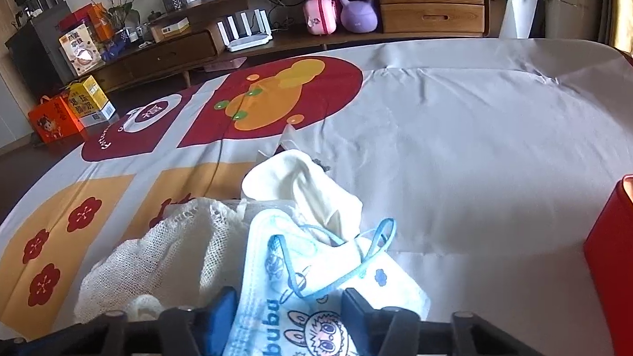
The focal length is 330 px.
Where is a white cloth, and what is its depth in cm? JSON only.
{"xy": [289, 176], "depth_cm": 19.4}
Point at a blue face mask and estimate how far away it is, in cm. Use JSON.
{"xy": [289, 336], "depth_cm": 13.6}
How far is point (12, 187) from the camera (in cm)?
162.2
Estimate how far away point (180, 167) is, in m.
0.326
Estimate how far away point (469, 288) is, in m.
0.170
